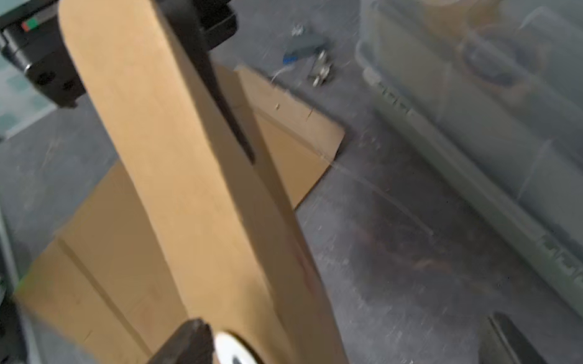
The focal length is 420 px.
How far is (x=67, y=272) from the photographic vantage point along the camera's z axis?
0.597 metres

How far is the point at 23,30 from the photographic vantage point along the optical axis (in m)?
0.179

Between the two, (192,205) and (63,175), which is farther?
(63,175)

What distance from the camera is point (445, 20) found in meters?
0.390

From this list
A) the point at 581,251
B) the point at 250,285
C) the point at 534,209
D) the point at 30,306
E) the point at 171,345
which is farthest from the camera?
the point at 30,306

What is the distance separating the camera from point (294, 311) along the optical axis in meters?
0.117

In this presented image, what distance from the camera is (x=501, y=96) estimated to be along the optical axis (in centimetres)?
35.1

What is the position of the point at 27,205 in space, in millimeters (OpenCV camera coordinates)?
(-378, 26, 670)

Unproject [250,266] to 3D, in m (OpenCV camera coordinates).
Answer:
(-0.009, 0.019, 0.111)

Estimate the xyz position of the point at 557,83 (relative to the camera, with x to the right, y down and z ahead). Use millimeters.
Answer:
(234, -80, 334)

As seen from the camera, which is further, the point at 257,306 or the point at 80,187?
the point at 80,187

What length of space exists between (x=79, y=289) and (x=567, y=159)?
1.865 feet

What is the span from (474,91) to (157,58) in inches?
13.29

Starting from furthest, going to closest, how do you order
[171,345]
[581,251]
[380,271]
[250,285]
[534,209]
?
[380,271] > [534,209] > [581,251] > [250,285] > [171,345]

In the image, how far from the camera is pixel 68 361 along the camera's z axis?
21.69 inches

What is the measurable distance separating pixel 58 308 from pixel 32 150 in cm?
26.9

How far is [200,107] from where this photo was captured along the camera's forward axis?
10.8 cm

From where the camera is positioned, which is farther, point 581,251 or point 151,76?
point 581,251

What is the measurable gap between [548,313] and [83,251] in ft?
1.887

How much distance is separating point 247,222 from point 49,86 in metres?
0.137

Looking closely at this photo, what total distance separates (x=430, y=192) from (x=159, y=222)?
0.459 meters

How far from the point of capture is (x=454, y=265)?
19.51 inches

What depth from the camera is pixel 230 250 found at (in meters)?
0.115
